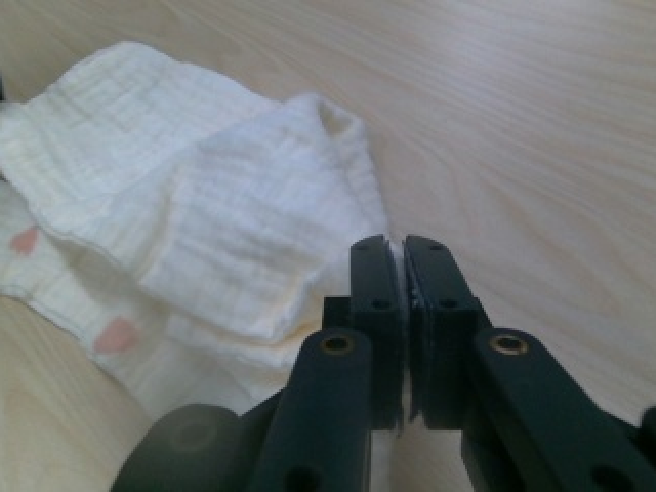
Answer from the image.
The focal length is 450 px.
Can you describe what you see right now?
My dark gripper fingers are close together at a crumpled white cloth with pinkish marks, which lies on a light wood-grain surface.
Please tell me the depth of the surface at 130,107 as seen from the camera.
approx. 24.0cm
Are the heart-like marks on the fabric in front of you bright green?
No, they're pinkish.
How far back from the lens is the cloth at 208,206?
approx. 17.5cm
Could you estimate how far the surface at 124,187 is from the camera?
approx. 20.9cm
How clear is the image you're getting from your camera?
It is somewhat soft and grainy, but the main things in view can still be made out.
In terms of distance to the camera, which is greater: the surface at 402,66 or the surface at 370,177?
the surface at 402,66
